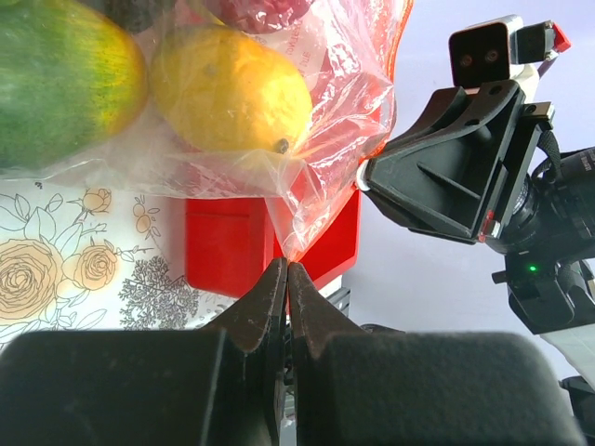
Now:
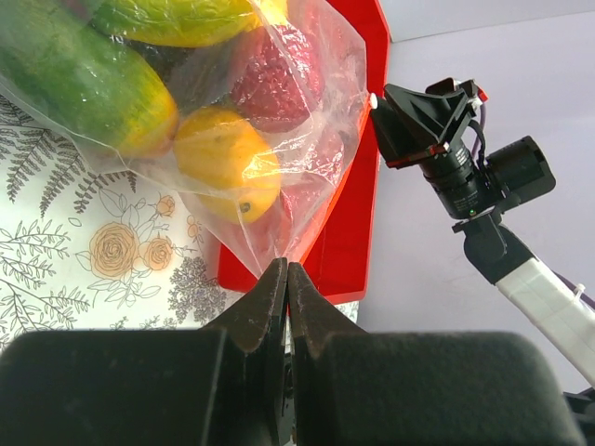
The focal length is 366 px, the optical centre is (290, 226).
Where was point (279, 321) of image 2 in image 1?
on the gripper
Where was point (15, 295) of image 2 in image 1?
out of view
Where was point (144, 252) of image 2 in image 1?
[73, 270]
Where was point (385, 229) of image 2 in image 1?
hidden
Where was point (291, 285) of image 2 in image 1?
on the gripper
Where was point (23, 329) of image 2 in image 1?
out of view
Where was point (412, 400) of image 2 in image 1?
on the gripper
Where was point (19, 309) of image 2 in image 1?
out of view
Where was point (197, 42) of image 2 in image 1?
out of view
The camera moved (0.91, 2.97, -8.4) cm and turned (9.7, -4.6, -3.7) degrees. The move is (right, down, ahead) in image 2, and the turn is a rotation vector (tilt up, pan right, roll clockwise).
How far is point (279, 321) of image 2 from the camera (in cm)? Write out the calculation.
Same point in image 1: it moves with the camera, so can't triangulate
Estimated depth ≈ 8.8 cm
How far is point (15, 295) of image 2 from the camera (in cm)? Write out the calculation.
Same point in image 1: out of view, so can't triangulate
Estimated depth ≈ 20.4 cm
